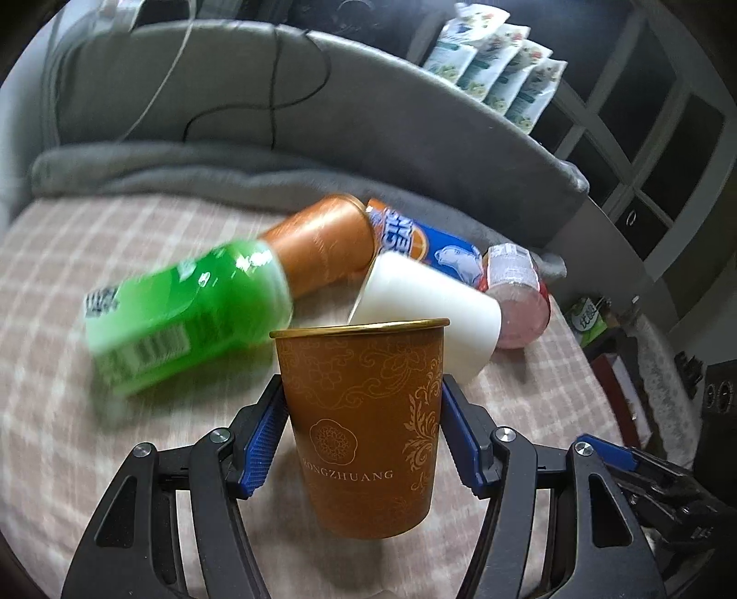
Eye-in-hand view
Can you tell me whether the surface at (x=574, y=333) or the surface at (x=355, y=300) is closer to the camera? The surface at (x=355, y=300) is closest.
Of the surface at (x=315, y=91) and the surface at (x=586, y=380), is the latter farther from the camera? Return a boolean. True
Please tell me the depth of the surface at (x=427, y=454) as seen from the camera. Roughly 92 mm.
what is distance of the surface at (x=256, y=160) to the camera 260 mm, roughly.
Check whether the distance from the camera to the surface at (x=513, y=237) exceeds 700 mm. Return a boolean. False
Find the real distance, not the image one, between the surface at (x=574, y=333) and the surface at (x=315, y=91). About 774 mm apart.
